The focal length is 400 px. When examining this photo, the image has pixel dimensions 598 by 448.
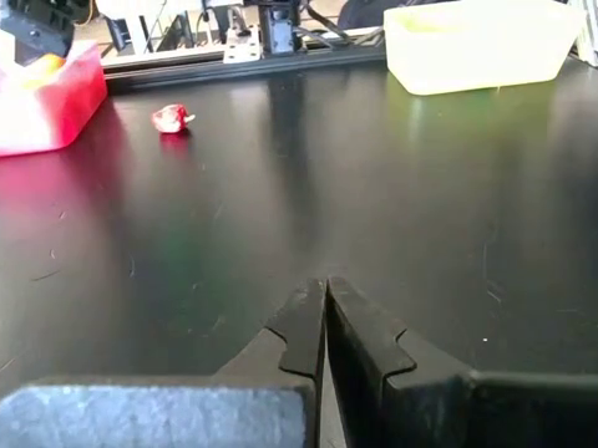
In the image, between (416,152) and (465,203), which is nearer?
(465,203)

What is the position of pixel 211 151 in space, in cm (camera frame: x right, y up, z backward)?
(-8.5, 7.0, -38.9)

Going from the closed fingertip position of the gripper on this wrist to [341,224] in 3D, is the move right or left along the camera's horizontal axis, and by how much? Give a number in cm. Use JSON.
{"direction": "right", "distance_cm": 2.2}

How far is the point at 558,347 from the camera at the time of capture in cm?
19.9

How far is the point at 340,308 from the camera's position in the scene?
84mm

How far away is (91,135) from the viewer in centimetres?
44.4

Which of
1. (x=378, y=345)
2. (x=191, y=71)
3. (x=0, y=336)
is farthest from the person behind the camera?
(x=191, y=71)

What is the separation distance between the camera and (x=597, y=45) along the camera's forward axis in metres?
0.489

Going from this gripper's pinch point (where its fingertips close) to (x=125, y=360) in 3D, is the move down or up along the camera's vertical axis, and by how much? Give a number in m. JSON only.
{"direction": "down", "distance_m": 0.053}

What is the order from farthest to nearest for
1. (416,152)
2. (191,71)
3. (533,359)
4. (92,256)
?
(191,71) > (416,152) > (92,256) > (533,359)

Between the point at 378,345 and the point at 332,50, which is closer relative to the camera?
the point at 378,345

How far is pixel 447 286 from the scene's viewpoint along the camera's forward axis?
0.234m

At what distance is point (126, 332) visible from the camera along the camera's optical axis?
0.741ft

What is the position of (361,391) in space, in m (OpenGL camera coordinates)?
(0.011, -0.029, -0.071)

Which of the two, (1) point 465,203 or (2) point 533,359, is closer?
(2) point 533,359

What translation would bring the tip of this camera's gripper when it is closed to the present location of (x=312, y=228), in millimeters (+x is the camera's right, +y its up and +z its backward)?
(1, 17, -177)

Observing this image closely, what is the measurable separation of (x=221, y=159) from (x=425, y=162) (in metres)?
0.181

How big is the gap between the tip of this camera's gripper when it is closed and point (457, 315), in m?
0.137

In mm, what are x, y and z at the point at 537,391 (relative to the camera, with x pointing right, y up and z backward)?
(21, -15, -35)

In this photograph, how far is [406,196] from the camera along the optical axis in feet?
1.006

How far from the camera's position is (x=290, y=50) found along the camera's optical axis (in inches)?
21.82

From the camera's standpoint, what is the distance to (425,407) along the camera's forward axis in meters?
0.047

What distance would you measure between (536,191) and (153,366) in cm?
28.5

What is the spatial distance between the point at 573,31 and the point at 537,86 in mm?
59

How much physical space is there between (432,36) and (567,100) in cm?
15.1

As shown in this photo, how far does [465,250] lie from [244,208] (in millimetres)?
160

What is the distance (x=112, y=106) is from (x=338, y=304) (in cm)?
51.7
